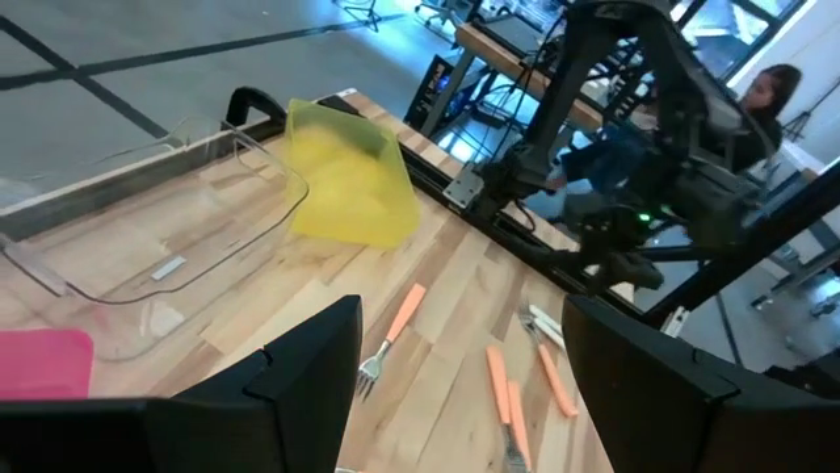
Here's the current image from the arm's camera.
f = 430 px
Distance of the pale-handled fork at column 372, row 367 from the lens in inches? 19.2 inches
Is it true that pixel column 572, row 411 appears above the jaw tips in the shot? no
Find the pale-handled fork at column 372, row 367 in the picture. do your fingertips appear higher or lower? higher
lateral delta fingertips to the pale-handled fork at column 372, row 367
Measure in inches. 2.8 inches to the left
